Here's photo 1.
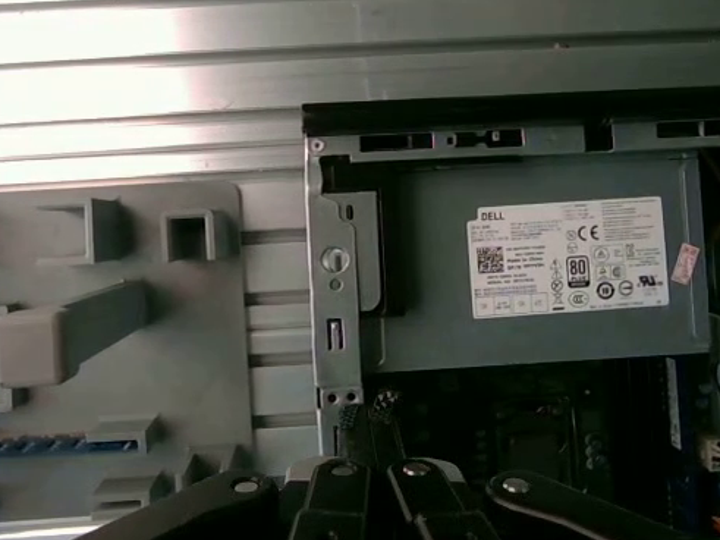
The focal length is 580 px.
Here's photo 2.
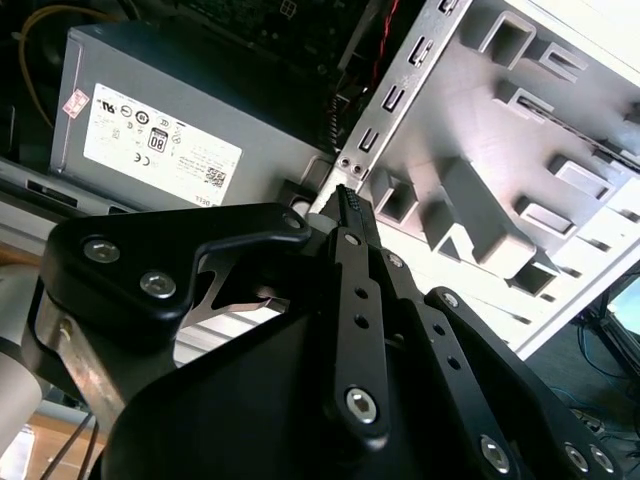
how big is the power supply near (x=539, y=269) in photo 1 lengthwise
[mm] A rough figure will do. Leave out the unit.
114
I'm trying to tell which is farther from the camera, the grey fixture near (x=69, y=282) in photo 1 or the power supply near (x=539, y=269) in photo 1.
grey fixture
